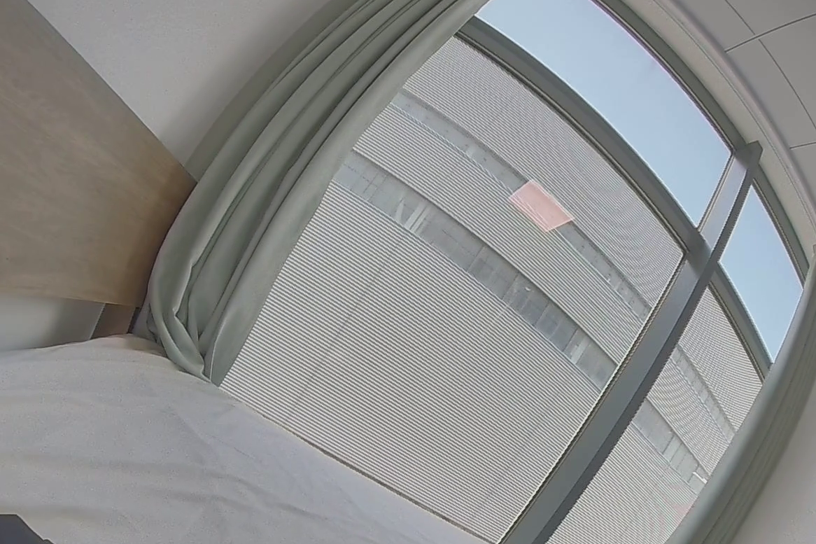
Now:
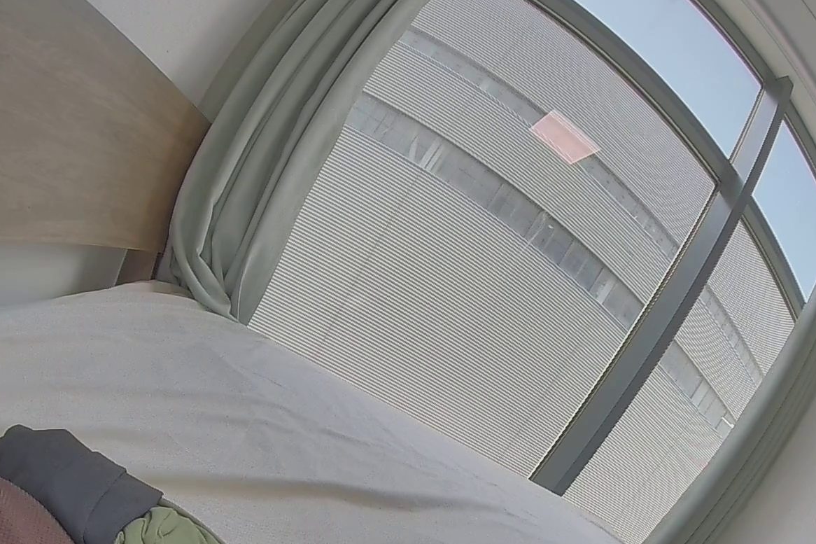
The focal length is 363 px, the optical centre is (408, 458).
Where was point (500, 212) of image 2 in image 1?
[475, 277]
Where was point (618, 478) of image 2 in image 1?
[593, 537]
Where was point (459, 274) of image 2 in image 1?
[433, 338]
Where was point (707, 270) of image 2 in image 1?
[678, 331]
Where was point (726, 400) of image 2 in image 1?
[698, 455]
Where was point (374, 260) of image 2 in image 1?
[350, 323]
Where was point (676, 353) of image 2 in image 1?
[648, 410]
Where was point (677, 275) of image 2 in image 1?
[648, 336]
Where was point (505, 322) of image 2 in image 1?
[478, 385]
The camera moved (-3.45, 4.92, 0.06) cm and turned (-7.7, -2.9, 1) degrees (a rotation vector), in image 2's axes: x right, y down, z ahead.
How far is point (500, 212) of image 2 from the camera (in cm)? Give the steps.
In image 1: (475, 277)
Lens distortion: too large to triangulate
Depth ≈ 105.2 cm
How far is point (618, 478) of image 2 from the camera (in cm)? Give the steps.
In image 1: (593, 537)
Lens distortion: too large to triangulate
Depth ≈ 148.4 cm
